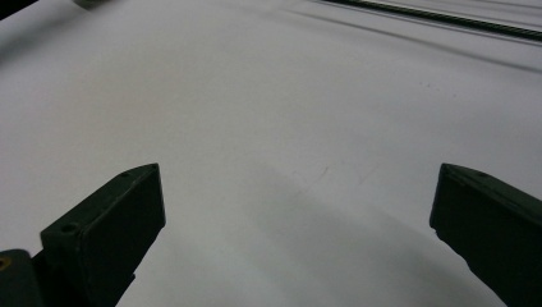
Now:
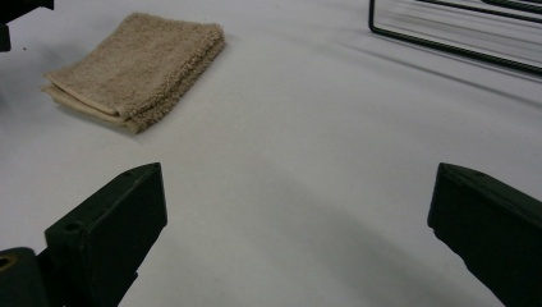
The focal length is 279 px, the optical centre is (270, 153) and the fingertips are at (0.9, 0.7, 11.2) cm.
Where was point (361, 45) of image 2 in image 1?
[303, 9]
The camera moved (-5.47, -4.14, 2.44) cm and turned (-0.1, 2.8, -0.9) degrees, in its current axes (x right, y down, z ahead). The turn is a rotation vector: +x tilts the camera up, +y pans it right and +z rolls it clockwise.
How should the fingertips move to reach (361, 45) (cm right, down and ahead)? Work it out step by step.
Same point in image 1: (303, 9)
Lens distortion: small
Without the rotation = (303, 9) rotated by (0.1, -2.8, 0.9) degrees = (292, 9)
Parallax in x = 292 - 361 = -69 px
Pixels from centre = 292 - 270 = 22 px
Depth = (focal length × move right - pixels from centre × move ahead) / parallax = (279 × (-5.47) - 22 × 2.44) / (-69) = (-1526.13 - 53.68) / (-69) = -1579.81 / (-69) = 22.9 cm
Right of the camera = (x - centre x) × depth / focal length = (361 - 270) × 22.9 / 279 = 7.5 cm
Down from the camera = (y - centre y) × depth / focal length = (45 - 153) × 22.9 / 279 = -8.9 cm
Offset = (right, down, depth) - fingertips = (7.5, -8.9, 22.9) - (0.9, 0.7, 11.2) = (6.6, -9.6, 11.7) cm
If I closed now, would that point be between the fingertips? no
